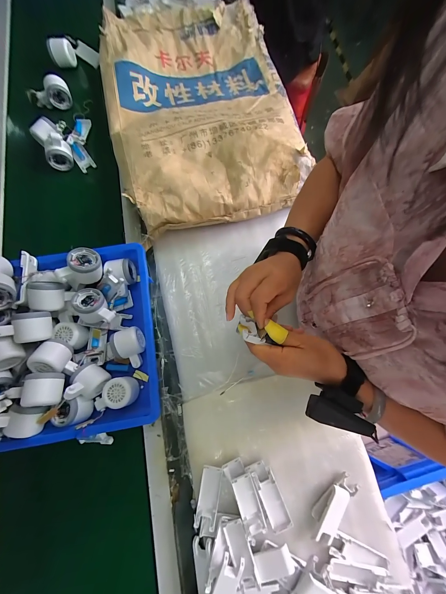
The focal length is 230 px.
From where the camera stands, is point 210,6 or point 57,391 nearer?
point 57,391

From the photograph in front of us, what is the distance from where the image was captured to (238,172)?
544 millimetres

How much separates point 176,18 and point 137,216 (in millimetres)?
654

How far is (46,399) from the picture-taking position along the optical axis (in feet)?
1.33

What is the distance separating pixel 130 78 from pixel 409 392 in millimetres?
912

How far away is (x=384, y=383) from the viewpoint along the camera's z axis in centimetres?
24.6

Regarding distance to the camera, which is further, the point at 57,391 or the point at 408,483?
the point at 408,483

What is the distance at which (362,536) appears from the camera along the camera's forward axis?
1.323ft

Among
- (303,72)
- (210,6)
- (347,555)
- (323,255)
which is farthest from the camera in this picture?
(303,72)

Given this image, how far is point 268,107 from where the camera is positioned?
62.8 centimetres

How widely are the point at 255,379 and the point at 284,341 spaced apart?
24.1 cm

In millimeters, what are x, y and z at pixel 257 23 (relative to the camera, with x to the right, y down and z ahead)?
(108, -846, 770)

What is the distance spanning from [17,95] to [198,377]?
0.90 metres

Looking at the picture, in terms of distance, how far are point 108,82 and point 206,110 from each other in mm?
283

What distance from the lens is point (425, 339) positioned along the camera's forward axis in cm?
20.6

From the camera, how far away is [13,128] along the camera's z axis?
700 millimetres

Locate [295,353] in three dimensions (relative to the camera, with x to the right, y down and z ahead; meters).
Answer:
(0.087, 0.070, 0.272)

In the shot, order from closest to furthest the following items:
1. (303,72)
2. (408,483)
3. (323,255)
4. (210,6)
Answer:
(323,255) → (408,483) → (210,6) → (303,72)

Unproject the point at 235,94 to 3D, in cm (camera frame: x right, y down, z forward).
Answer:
(3.6, -57.7, 70.1)

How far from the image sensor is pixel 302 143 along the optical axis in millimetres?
559

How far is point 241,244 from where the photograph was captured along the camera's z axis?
0.59 meters

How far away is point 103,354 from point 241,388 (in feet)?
0.99

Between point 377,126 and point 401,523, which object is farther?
point 401,523
